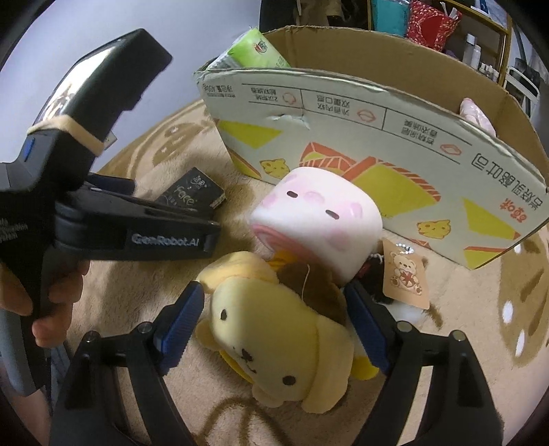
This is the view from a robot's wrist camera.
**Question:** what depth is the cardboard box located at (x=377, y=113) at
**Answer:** 8 cm.

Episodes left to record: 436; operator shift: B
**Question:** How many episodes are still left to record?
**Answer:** 436 episodes

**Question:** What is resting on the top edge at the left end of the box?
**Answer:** It's a green and white plastic packet.

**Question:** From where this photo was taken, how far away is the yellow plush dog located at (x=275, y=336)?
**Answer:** 9 cm.

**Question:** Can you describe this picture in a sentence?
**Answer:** A hand-held black gripper is near some soft toys lying on a brown patterned cloth in front of an open printed cardboard box.

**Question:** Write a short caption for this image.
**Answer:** Gripper reaching toward plush toys

